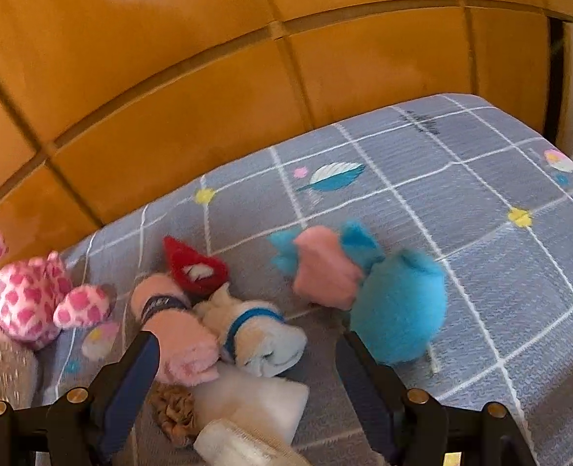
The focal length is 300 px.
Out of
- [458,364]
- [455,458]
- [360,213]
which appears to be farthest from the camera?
[360,213]

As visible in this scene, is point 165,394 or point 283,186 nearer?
point 165,394

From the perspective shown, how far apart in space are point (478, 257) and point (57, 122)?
538 mm

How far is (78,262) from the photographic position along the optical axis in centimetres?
37.6

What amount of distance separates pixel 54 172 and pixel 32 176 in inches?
1.69

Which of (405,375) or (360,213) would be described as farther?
(360,213)

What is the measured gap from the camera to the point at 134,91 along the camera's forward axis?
0.345 meters

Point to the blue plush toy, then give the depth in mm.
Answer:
[400, 308], 159 mm

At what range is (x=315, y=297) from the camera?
0.724ft

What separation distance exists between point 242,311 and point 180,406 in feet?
0.267

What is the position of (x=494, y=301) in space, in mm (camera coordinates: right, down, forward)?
(169, 50, 195)

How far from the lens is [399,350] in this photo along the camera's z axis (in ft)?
0.535

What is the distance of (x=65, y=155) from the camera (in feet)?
1.175

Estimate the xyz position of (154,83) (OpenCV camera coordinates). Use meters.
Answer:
(-0.174, -0.210, 0.350)

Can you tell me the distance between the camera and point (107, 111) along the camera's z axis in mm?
347

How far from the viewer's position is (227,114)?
1.351 feet

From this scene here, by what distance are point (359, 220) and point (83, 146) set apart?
39.8 centimetres

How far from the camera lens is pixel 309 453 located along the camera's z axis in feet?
0.521
